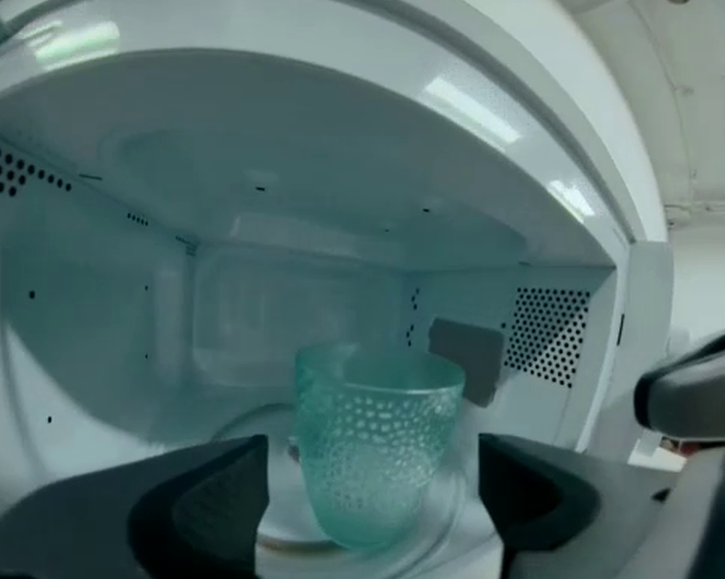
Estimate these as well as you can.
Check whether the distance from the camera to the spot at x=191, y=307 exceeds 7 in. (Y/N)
Y

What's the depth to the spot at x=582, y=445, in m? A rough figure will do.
Looks like 0.09 m.

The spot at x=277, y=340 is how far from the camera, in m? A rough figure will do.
It's 0.29 m away.

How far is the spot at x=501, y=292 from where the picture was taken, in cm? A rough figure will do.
It's about 19 cm away.

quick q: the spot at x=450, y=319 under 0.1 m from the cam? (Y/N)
N

